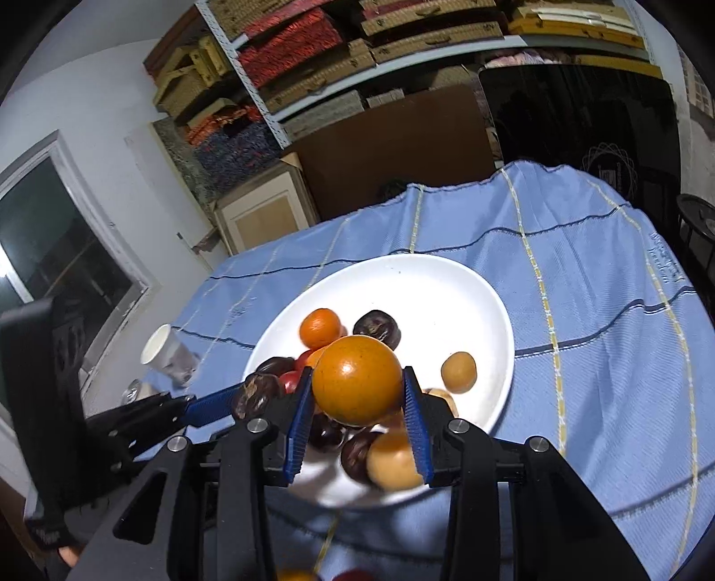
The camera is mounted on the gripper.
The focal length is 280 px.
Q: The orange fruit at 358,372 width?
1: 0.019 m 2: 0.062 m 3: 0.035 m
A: 3
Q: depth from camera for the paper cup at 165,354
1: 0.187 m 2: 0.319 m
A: 2
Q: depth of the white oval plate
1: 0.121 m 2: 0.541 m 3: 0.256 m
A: 3
